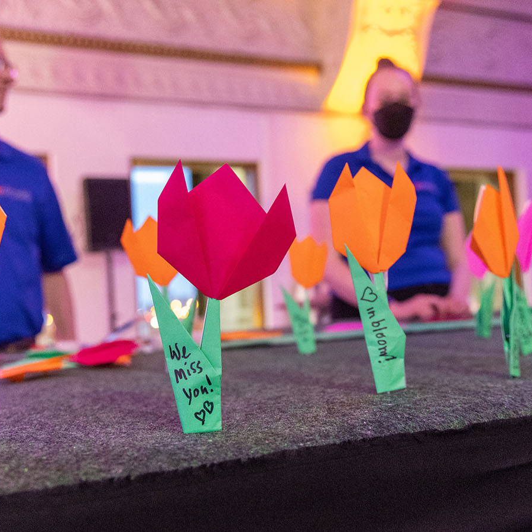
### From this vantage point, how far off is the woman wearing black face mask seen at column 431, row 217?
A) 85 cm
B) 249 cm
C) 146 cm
C) 146 cm

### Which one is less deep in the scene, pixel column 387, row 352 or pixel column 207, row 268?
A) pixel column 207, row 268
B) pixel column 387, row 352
A) pixel column 207, row 268

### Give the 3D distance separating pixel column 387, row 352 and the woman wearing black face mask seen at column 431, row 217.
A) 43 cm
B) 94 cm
B) 94 cm

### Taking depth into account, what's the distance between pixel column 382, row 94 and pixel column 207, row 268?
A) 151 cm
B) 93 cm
B) 93 cm

